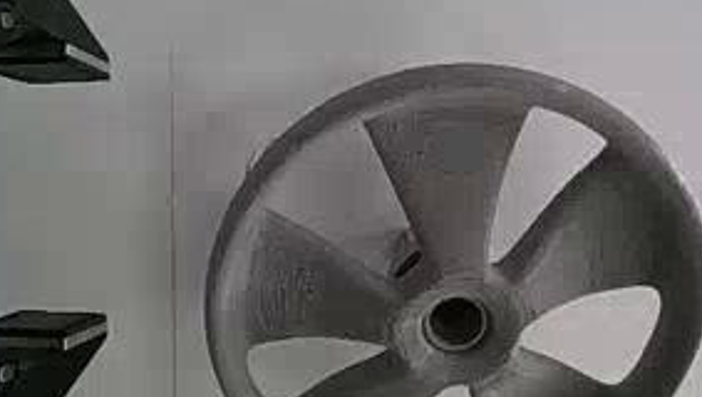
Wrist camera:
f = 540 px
The camera is separated from point <673, 150> by 41.4 centimeters.
The distance from the camera to point <164, 274> is 42.3 centimeters.
Point <209, 70> is at a depth of 38.6 centimeters.
